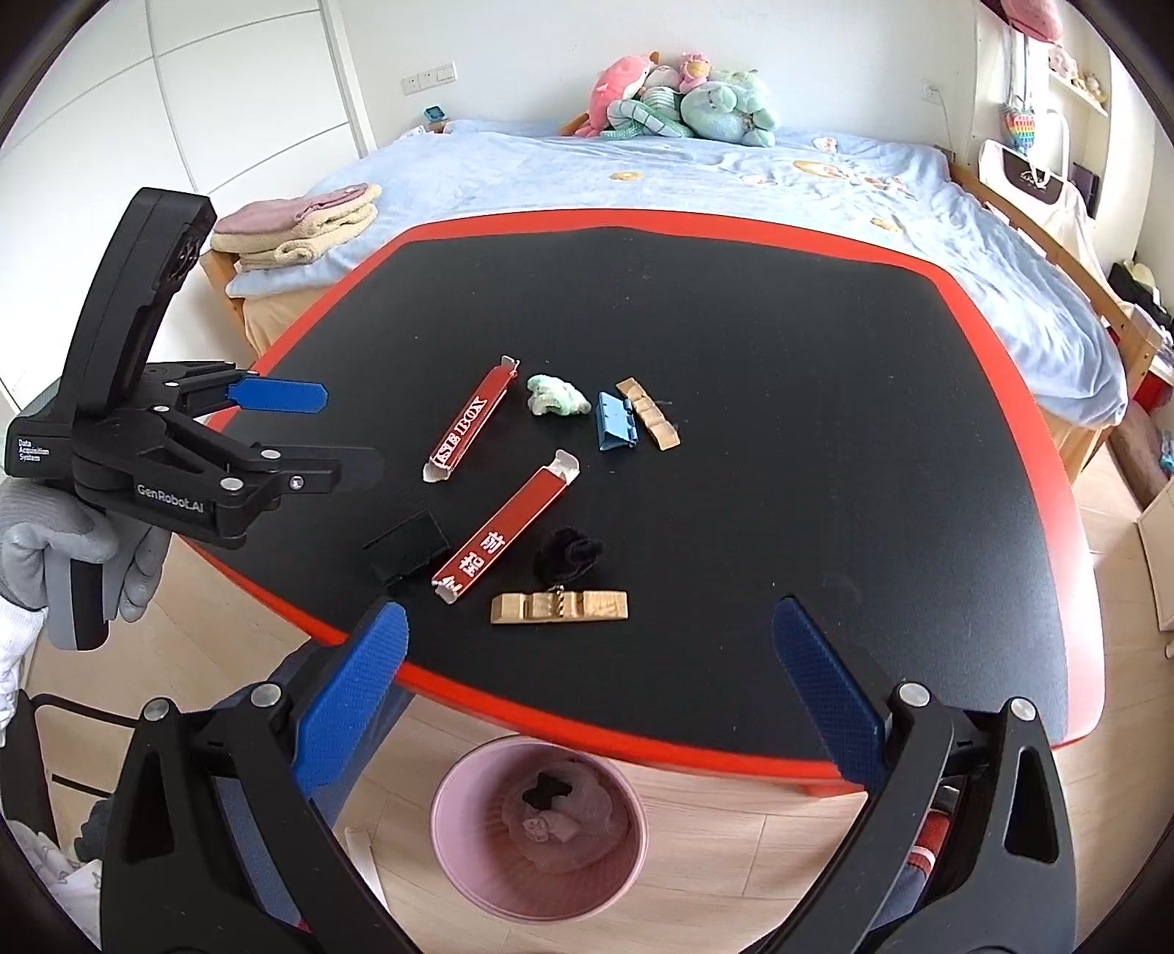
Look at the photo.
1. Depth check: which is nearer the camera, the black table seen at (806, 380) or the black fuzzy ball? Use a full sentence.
Between the black table and the black fuzzy ball, the one more in the foreground is the black fuzzy ball.
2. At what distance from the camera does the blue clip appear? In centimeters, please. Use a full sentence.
Relative to the camera, the blue clip sits at a depth of 24.6 centimeters.
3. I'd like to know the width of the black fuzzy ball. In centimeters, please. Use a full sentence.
Side to side, the width of the black fuzzy ball is about 2.1 centimeters.
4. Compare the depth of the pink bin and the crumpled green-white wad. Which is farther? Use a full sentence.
Of the pink bin and the crumpled green-white wad, the one with the larger depth is the pink bin.
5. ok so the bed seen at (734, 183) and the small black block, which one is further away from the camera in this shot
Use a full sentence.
In terms of distance to the camera, between the bed and the small black block the larger belongs to the bed.
